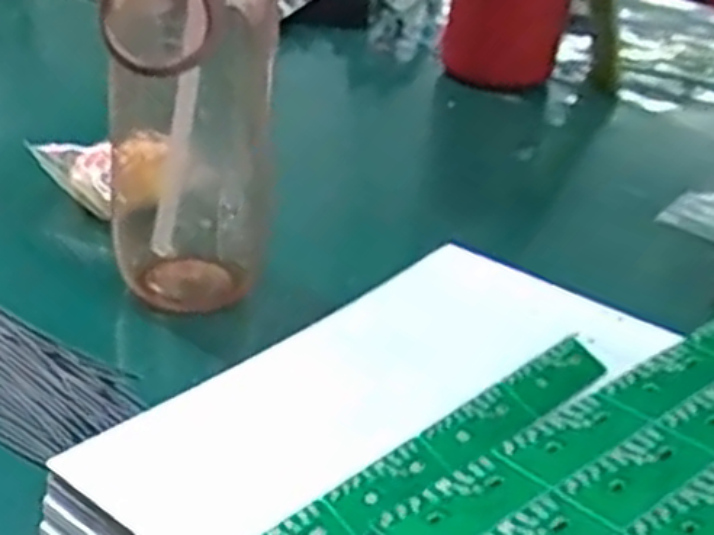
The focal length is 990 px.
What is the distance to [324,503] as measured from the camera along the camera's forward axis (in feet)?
0.97

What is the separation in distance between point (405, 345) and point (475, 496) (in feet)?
0.57

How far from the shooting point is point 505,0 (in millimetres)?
947

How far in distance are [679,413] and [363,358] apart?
156 mm

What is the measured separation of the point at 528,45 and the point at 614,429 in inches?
30.62

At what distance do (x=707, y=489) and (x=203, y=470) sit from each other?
24.2 centimetres

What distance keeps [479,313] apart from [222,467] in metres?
0.13

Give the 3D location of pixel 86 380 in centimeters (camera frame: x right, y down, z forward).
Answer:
(-11.4, 4.7, 40.2)

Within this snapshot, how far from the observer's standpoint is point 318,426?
439 mm

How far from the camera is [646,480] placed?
0.27 m

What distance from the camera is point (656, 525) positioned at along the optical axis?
25.7 centimetres

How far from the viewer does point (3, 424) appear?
1.241ft

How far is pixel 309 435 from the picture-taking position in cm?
44.0

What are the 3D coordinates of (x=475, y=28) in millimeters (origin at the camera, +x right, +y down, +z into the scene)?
(106, -226, 1030)

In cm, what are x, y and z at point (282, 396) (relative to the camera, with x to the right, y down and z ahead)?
(-3.4, 5.8, 43.6)

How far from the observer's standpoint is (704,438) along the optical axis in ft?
0.96

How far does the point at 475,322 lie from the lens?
16.71 inches
